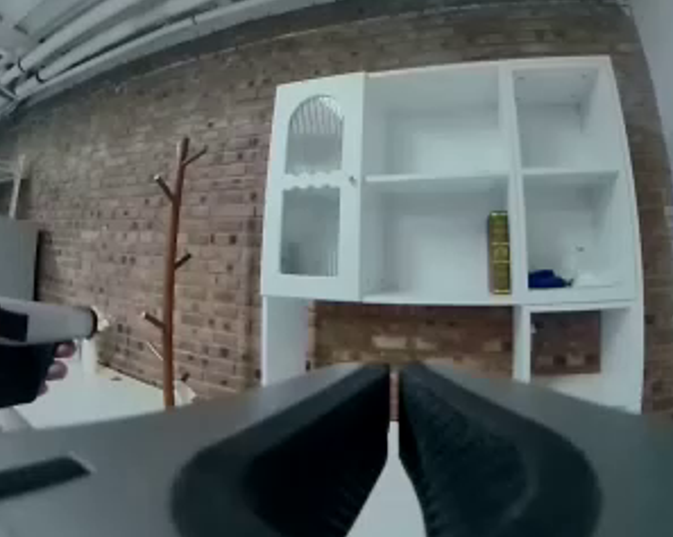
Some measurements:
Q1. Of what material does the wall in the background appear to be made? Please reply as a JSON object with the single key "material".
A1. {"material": "brick"}

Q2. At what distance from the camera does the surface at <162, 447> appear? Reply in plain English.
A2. The photo places the surface at <162, 447> at a depth of 6.0 cm.

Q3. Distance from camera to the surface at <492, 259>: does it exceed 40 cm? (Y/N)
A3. Y

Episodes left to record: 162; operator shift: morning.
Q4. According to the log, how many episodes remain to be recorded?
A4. There are 162 episodes left to record.

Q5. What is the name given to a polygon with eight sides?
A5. An octagon

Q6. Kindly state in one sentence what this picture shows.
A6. The picture shows a view past two dark gripper jaws towards a mostly empty white shelving cabinet and a wooden coat stand in front of a brick wall.

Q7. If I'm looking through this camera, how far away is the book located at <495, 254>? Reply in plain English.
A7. The book located at <495, 254> has a depth from the camera of 84.3 cm.

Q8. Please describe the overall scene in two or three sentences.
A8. The photo shows a room with a brick wall, against which stands a white cabinet with open shelves and one glazed door. A gold-coloured, book-like object and a crumpled blue item rest on the shelves, and a brown wooden coat stand is to the left. Dark gripper jaws fill the foreground, and part of a hand with a device is visible at the left edge.

